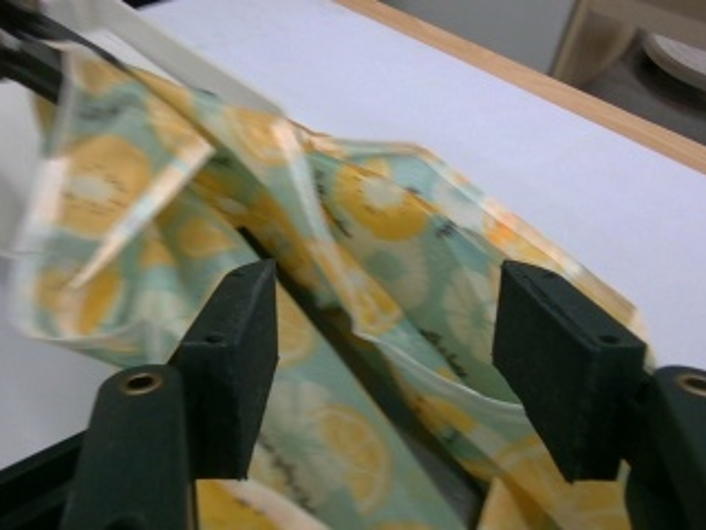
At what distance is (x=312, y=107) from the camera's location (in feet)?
1.364

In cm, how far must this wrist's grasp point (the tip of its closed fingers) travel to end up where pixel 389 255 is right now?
9.3

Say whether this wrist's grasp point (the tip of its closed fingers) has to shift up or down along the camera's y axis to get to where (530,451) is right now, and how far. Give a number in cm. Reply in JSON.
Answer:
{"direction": "down", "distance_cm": 6.0}

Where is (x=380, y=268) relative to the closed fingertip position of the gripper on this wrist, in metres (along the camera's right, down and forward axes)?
(0.005, -0.005, 0.096)

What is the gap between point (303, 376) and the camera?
19.1 centimetres

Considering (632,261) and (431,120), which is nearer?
(632,261)

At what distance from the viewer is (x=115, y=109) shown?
0.635 ft

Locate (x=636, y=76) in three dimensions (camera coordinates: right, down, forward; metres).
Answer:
(0.974, -0.648, 1.650)

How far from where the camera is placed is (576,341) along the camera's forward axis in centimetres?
7.5

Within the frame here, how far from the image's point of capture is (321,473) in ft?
0.573

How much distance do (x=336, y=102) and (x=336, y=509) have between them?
0.341 metres

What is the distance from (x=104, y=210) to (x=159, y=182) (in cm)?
2.4

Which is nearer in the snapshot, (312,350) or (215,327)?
(215,327)

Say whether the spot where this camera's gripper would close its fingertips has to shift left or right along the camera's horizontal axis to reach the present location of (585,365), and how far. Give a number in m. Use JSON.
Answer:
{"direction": "right", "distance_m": 0.028}

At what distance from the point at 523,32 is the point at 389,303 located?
1.462 metres

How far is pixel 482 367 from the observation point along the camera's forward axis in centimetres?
19.3

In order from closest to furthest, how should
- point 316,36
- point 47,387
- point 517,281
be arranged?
point 517,281, point 47,387, point 316,36

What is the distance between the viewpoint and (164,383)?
0.067 m

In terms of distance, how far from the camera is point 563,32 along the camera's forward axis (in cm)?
132.7

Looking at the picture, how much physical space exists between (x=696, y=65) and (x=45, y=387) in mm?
1907

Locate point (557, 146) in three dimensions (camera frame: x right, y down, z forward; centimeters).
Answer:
(16.7, -9.6, 39.3)

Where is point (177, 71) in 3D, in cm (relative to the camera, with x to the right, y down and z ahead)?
(-15.8, -17.4, 42.7)

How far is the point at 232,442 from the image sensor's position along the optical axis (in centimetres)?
7.4

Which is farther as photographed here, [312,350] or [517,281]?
[312,350]

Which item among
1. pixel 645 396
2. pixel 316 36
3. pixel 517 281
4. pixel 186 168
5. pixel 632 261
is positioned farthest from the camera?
pixel 316 36

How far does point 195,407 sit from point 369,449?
0.123 meters

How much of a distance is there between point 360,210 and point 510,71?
0.390 meters
